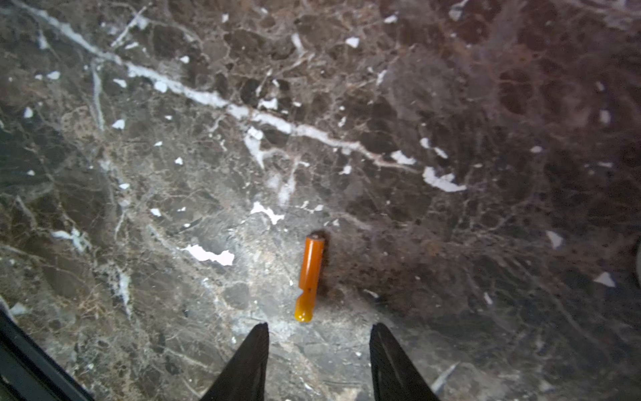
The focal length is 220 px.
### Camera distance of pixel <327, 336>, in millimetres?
129

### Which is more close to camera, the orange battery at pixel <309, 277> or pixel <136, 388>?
orange battery at pixel <309, 277>

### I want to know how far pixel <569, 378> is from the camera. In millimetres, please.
112

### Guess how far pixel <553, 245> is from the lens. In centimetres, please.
10.8

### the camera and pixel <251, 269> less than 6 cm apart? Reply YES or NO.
NO.

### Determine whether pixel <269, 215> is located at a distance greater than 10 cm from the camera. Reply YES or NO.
YES.

